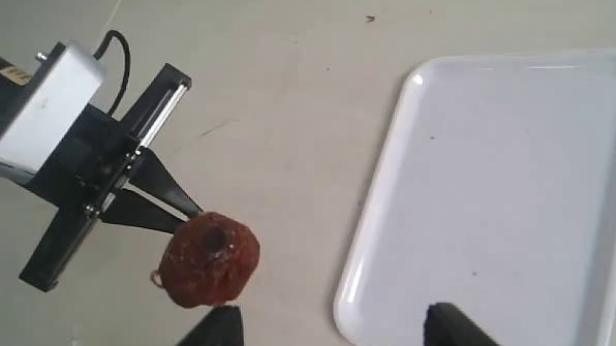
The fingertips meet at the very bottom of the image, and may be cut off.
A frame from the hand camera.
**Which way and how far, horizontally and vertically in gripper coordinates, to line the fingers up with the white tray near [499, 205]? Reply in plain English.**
Aligning the claw with the white tray near [499, 205] in the gripper frame takes 13.2 centimeters to the right and 6.6 centimeters down.

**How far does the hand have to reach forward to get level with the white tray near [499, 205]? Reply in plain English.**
Depth-wise, along the approach, the white tray near [499, 205] lies in front of the fingers by 26.2 centimeters.

